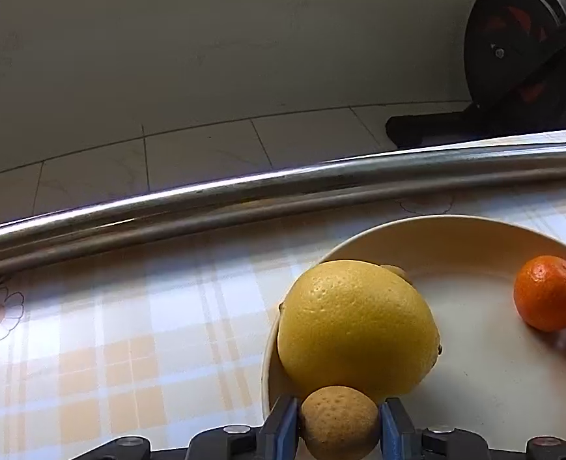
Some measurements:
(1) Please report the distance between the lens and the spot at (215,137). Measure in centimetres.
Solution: 127.7 centimetres
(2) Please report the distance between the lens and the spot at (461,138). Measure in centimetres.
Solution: 127.6 centimetres
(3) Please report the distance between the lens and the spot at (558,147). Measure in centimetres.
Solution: 31.4 centimetres
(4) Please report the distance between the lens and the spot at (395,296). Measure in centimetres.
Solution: 16.5 centimetres
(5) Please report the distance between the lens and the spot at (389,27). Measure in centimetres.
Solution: 125.3 centimetres
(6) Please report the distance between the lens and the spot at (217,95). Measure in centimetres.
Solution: 127.5 centimetres
